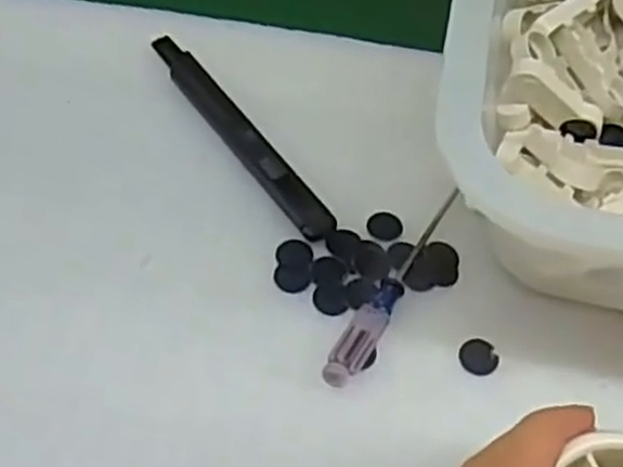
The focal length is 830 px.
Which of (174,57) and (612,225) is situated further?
(174,57)

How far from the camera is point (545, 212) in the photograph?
11.73 inches

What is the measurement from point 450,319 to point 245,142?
0.391 ft

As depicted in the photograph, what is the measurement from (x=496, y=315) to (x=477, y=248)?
3.2 centimetres

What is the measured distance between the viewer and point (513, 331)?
1.087 ft

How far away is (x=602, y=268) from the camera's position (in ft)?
0.99

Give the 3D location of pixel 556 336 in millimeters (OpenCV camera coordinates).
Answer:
(98, 41, 332)

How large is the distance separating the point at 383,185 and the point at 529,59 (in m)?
0.08

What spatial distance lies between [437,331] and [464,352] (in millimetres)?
14

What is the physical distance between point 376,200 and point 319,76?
0.261 feet

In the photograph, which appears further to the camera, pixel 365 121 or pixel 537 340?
pixel 365 121

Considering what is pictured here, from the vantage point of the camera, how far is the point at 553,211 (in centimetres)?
29.8

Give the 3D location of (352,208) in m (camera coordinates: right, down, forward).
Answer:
(0.018, -0.011, 0.360)

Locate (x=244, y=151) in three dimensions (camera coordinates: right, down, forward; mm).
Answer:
(-29, -36, 369)

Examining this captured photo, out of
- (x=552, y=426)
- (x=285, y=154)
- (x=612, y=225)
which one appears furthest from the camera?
(x=285, y=154)

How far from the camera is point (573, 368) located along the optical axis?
0.32 metres

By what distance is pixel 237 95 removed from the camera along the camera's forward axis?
38.7 centimetres

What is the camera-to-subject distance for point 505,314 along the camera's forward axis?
0.34 meters

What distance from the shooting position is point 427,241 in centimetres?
35.3

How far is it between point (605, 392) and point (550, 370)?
0.072ft

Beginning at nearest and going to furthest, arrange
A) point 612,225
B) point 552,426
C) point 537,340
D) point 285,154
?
point 552,426
point 612,225
point 537,340
point 285,154

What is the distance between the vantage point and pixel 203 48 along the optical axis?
16.04 inches
